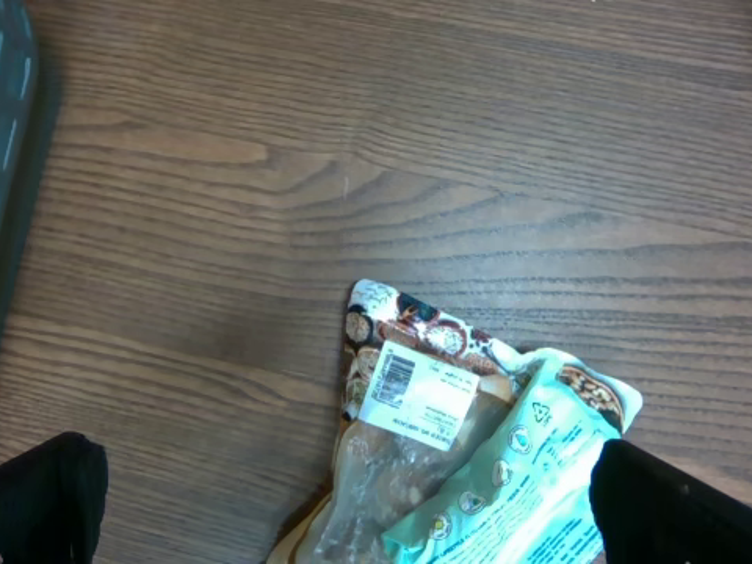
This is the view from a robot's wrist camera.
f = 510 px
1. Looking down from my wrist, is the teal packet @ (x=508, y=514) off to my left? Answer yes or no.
no
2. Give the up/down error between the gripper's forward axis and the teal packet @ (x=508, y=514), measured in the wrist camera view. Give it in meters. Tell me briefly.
A correction of 0.116 m down.
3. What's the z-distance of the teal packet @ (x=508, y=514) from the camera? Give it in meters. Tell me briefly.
Approximately 0.221 m.
